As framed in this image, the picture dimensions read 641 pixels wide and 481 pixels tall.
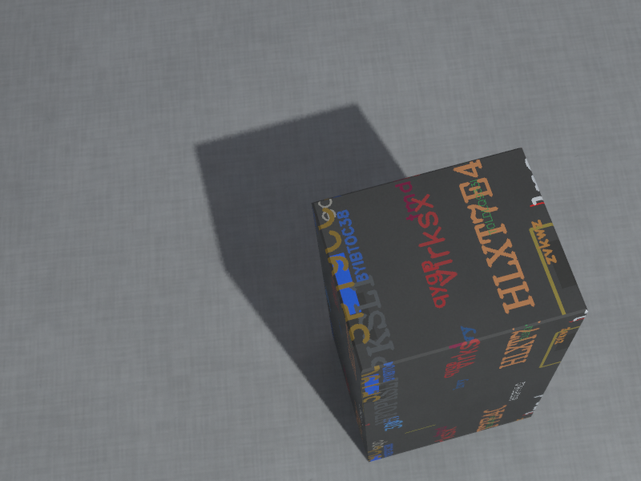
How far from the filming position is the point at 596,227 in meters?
0.489

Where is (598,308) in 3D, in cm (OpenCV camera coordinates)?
(13.4, 3.3, 47.2)

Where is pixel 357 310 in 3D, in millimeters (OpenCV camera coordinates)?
(12, 23, 327)

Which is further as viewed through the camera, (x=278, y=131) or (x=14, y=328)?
(x=278, y=131)

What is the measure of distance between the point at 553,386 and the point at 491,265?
149mm

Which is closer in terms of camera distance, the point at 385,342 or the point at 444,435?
the point at 385,342

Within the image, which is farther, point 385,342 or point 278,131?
point 278,131

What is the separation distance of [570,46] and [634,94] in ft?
0.143

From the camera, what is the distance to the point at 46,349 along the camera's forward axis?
0.480 meters

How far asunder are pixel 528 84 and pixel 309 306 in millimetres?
171

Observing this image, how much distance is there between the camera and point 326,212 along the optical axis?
34.3 cm

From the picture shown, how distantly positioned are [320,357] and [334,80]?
157 millimetres

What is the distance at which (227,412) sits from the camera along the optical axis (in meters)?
0.462

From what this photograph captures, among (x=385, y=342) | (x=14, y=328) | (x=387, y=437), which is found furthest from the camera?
(x=14, y=328)

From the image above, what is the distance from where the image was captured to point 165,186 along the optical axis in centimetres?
51.4

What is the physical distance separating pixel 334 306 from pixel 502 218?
0.078m

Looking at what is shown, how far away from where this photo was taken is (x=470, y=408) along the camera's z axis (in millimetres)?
404

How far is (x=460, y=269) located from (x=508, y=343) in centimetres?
3.0

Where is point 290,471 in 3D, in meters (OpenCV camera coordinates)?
(-0.014, 0.106, 0.449)

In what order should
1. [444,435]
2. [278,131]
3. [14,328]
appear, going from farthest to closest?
[278,131]
[14,328]
[444,435]

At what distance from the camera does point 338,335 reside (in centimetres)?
41.0

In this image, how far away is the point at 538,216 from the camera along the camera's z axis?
0.337 m

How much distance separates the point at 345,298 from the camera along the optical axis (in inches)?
12.95
